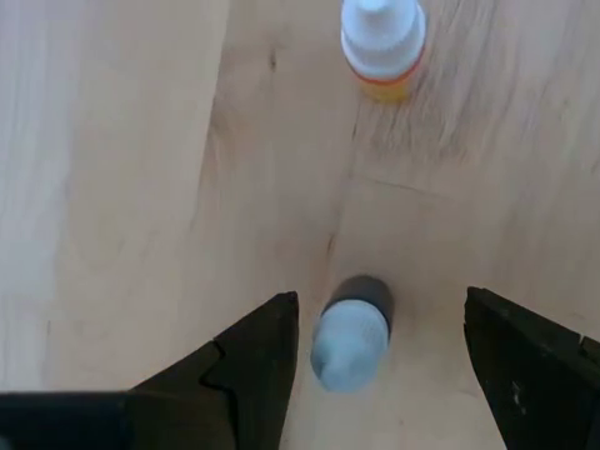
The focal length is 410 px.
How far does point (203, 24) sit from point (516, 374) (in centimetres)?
12.4

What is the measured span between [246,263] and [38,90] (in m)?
0.090

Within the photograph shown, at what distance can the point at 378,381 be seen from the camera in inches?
4.88

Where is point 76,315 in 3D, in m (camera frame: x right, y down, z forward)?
(-0.078, 0.032, 0.150)

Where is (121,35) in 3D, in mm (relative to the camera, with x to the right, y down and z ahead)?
(-55, -59, 132)

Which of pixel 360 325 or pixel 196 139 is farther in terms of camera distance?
pixel 196 139

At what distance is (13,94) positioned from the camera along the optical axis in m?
0.144

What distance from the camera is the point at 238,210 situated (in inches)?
5.07

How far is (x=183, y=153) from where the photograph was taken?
0.430 ft

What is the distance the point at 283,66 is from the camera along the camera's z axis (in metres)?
0.119

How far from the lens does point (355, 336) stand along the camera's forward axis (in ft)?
0.276

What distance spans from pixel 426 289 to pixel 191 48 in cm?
10.1

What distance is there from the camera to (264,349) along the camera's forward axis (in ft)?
0.244

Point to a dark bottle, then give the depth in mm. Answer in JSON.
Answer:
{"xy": [353, 331], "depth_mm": 85}

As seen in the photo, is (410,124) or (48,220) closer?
(410,124)

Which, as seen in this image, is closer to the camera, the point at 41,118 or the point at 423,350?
the point at 423,350

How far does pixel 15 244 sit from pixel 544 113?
0.177 metres

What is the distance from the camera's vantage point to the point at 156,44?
0.129m
